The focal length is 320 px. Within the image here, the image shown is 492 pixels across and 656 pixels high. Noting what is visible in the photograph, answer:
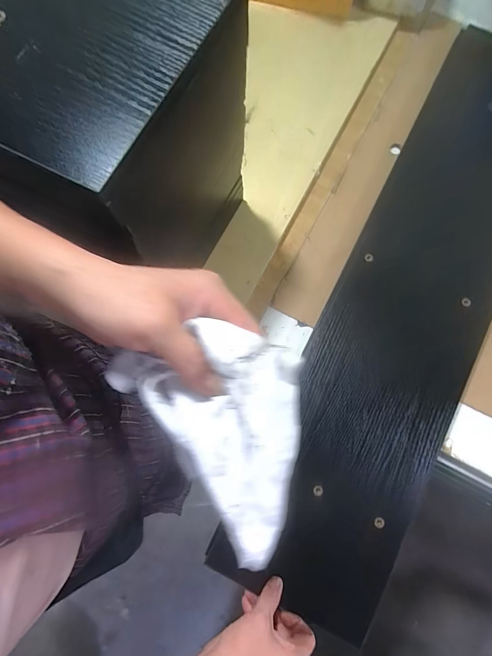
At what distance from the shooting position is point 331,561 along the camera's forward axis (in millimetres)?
363

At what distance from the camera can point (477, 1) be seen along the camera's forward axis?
25.65 inches

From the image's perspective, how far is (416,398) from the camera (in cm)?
42.8

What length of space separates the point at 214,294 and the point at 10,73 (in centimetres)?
23.3

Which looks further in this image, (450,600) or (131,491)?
(450,600)

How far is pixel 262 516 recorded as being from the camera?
165mm

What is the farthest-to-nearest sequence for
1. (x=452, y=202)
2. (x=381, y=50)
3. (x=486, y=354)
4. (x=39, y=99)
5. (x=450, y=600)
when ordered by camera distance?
(x=450, y=600) > (x=381, y=50) > (x=452, y=202) > (x=486, y=354) > (x=39, y=99)

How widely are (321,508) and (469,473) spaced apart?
8.96 inches

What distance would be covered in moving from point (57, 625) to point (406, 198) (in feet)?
5.357

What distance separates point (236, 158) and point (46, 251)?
309 mm

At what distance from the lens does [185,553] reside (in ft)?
3.654

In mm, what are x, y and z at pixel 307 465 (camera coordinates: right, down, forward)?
(83, 190, 398)

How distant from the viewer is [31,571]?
16.7cm

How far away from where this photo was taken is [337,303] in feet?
1.531

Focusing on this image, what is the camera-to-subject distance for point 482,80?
0.585 meters

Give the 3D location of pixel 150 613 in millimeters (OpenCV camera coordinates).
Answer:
(-363, 1107, 1058)

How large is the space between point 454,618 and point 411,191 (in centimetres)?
148.1

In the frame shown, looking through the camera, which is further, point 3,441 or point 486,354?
point 486,354

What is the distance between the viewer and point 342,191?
1.806 feet

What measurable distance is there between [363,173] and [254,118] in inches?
8.18

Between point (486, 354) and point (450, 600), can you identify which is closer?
point (486, 354)

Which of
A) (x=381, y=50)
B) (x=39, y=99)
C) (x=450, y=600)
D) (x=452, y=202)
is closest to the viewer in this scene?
(x=39, y=99)

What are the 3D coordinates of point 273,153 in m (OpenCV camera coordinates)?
(0.048, -0.270, 0.579)
